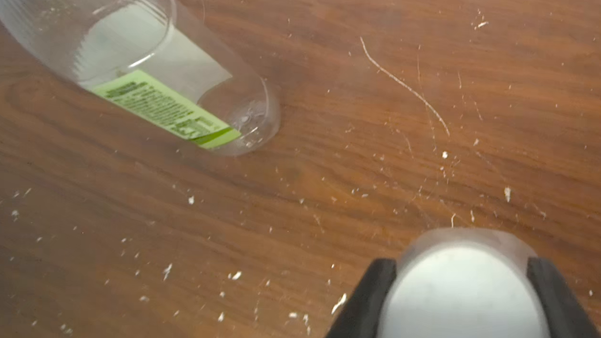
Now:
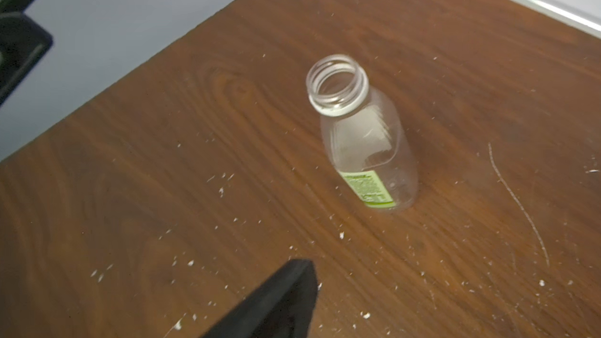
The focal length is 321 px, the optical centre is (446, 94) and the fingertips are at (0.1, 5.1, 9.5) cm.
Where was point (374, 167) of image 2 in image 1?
[139, 65]
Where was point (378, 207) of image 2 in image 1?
[224, 145]
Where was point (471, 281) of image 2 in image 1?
[363, 186]
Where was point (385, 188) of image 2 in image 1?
[198, 105]
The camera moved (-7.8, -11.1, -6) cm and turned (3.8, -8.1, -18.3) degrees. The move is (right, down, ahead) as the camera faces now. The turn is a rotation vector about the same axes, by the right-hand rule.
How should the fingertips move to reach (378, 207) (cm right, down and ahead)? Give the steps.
In image 1: (224, 145)
Lens distortion: small
With the camera's turn undone = (224, 145) rotated by (-3.8, 8.1, 18.3) degrees = (277, 101)
Parallax in y = 101 - 207 = -106 px
Pixels from centre = 101 - 94 = 7 px
Depth = (focal length · move down - pixels from centre · move ahead) / parallax = (321 · (-11.1) - 7 · (-6)) / (-106) = (-3563.1 - (-42)) / (-106) = -3521.1 / (-106) = 33.2 cm
Right of the camera ≈ -7.1 cm
Down from the camera ≈ 10.9 cm
Offset = (right, down, depth) - fingertips = (-7.1, 10.9, 33.2) - (0.1, 5.1, 9.5) = (-7.2, 5.8, 23.7) cm
Is that point where the fingertips would close? no
